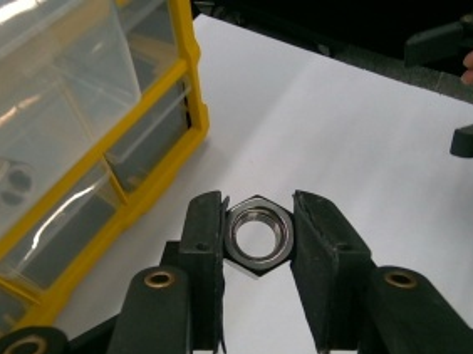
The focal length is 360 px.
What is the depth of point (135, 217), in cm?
37.2
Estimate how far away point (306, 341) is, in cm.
31.3
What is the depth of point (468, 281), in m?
0.330
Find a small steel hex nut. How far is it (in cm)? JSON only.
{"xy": [257, 210], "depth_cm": 9.7}
